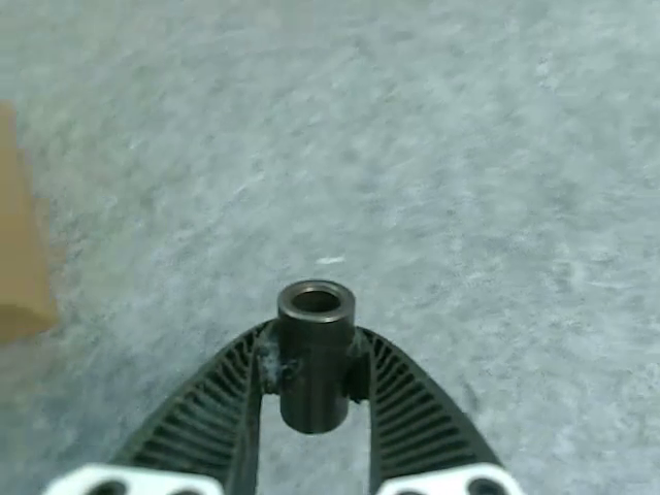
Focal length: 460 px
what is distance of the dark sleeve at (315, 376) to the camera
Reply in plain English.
From where the picture was taken, the dark sleeve at (315, 376) is about 111 mm away.
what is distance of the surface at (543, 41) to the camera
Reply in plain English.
From where the picture was taken, the surface at (543, 41) is about 256 mm away.
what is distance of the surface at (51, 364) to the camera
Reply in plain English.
From where the picture was taken, the surface at (51, 364) is about 214 mm away.
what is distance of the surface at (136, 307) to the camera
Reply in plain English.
From where the picture was taken, the surface at (136, 307) is about 220 mm away.
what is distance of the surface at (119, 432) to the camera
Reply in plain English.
From where the picture was taken, the surface at (119, 432) is about 200 mm away.
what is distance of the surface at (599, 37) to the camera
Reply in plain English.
From where the picture was taken, the surface at (599, 37) is about 254 mm away.
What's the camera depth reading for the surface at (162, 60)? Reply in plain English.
From the lens, the surface at (162, 60) is about 276 mm away.
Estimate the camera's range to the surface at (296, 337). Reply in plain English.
The surface at (296, 337) has a depth from the camera of 108 mm.
